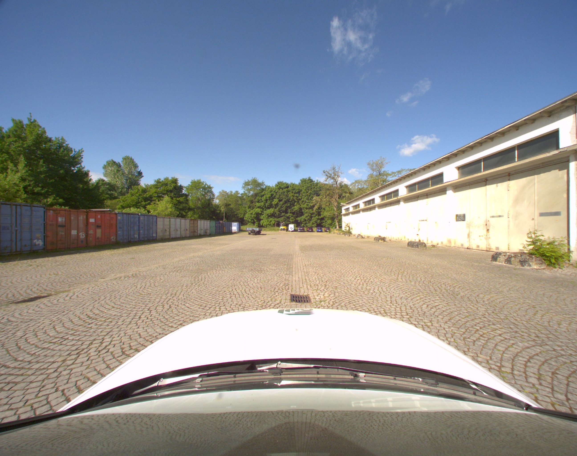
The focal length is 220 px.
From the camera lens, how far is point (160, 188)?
54489 millimetres

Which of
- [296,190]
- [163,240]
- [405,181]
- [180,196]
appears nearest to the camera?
[405,181]

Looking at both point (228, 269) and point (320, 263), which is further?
point (320, 263)

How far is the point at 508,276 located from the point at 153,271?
10.9m

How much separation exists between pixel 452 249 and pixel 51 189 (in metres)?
44.0

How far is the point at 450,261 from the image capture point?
8249 mm

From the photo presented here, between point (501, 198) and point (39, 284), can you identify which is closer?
point (39, 284)

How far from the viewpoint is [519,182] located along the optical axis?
370 inches

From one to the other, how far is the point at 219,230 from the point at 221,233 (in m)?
1.03

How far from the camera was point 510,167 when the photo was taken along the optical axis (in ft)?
31.4

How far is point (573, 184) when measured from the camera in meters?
7.45

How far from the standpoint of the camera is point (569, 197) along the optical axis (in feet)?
24.8

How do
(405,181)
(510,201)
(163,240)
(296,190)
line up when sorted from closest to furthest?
1. (510,201)
2. (405,181)
3. (163,240)
4. (296,190)

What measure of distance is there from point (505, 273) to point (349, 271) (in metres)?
4.36

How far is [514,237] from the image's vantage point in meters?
9.60

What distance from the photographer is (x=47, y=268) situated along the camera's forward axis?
25.9ft

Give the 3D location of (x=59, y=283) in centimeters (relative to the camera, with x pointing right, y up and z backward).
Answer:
(-652, -158, -605)

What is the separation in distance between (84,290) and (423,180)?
1943 cm

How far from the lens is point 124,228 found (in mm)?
18142

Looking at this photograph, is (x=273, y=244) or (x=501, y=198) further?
(x=273, y=244)

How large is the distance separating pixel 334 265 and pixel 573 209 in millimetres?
8412

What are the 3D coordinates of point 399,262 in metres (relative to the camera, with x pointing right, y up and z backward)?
(4.12, -1.37, -8.32)

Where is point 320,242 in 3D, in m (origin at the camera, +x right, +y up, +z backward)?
(2.55, -1.44, -19.70)
